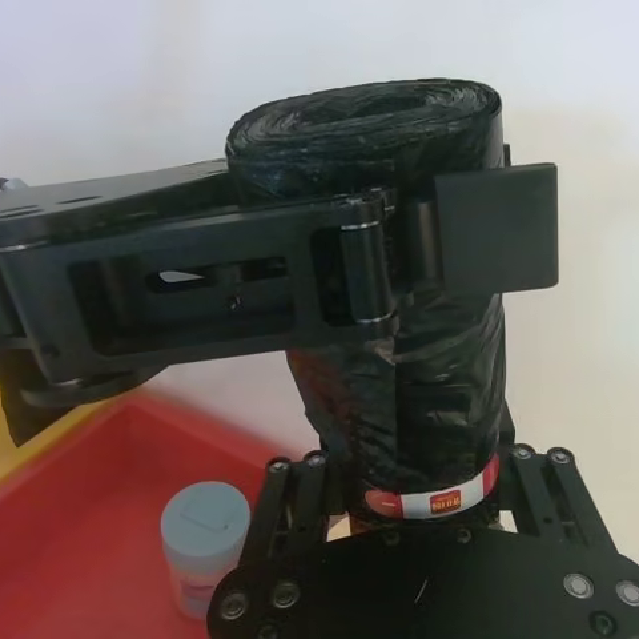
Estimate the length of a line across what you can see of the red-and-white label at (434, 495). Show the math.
Physical size ≈ 3.4 cm
Edges: (374, 513), (497, 477)
Apparent size = √((497 - 374)² + (513 - 477)²) = 128 px
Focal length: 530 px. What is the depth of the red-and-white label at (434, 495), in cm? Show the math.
Depth = focal length · physical size / apparent size = 530 · 3.4 / 128 = 14.1 cm
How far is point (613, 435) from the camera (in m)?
0.28
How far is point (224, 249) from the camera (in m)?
0.08
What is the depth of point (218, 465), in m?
0.37
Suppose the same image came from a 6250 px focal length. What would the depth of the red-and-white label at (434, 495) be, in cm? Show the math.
Depth = focal length · physical size / apparent size = 6250 · 3.4 / 128 = 166.0 cm
